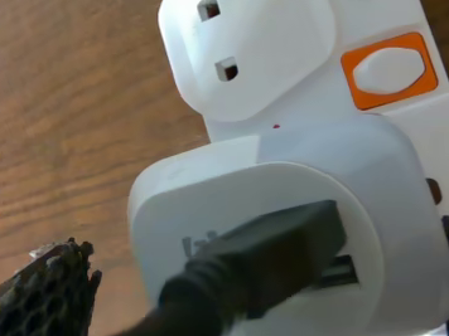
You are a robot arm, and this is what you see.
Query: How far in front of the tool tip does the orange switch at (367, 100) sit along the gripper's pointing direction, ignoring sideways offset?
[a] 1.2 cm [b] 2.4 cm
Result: b
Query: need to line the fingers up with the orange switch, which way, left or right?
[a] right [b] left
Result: a
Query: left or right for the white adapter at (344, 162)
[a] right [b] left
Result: a
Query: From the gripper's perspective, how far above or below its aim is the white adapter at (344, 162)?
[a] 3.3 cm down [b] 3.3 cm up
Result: b
